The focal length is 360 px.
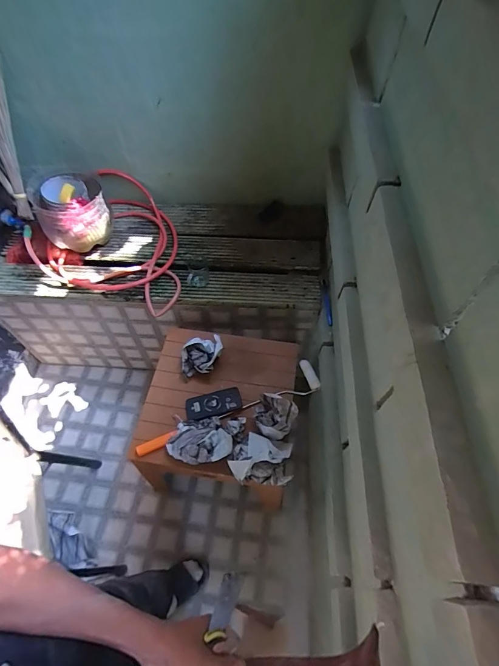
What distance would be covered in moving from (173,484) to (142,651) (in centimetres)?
101.3

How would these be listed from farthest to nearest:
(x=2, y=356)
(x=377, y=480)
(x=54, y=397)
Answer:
(x=54, y=397) > (x=2, y=356) > (x=377, y=480)

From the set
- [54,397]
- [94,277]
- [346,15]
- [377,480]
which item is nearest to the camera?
[377,480]

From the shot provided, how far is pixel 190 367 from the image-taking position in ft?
3.809

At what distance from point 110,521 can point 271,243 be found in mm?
1218

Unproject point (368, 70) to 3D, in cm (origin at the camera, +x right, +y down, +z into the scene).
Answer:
(29.0, -64.0, 87.2)

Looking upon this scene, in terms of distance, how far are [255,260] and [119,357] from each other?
2.465ft

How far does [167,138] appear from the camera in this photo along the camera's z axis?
3.877ft

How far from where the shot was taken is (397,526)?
1.822ft

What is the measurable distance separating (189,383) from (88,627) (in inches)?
30.03

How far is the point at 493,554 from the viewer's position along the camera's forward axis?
0.356 meters

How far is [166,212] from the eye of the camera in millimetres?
1476

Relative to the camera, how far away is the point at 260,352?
4.014ft

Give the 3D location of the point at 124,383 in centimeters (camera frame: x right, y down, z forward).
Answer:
(-57.6, 23.0, 163.9)

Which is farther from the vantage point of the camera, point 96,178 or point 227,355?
point 96,178

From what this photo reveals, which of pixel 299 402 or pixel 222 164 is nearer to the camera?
pixel 222 164

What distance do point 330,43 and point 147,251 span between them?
2.885 ft

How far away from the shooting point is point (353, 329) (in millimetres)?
860

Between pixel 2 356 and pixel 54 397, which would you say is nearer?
pixel 2 356

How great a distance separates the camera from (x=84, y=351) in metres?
1.555

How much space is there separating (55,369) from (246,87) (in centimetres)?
140.7

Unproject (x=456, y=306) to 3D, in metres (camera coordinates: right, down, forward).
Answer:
(0.261, -0.033, 0.449)

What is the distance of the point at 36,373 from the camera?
5.408 ft
